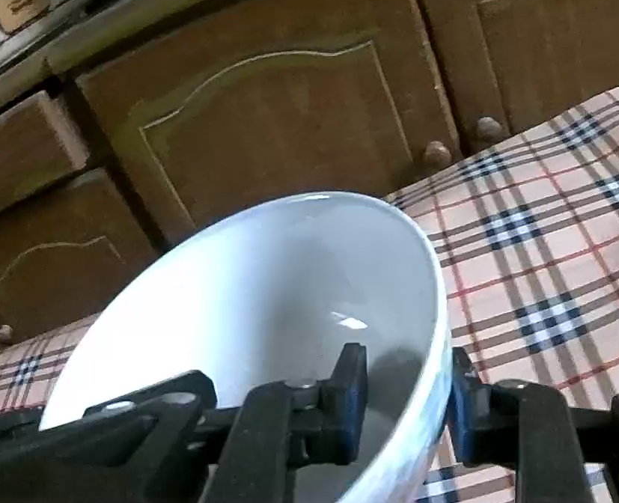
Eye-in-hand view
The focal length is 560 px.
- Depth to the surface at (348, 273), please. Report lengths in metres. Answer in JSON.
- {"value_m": 0.162}
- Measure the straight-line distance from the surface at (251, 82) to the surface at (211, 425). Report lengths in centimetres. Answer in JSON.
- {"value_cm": 49.2}
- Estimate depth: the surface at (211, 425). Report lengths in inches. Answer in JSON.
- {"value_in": 3.7}
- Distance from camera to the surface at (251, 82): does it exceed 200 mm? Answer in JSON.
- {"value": true}
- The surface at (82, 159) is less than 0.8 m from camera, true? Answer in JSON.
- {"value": true}
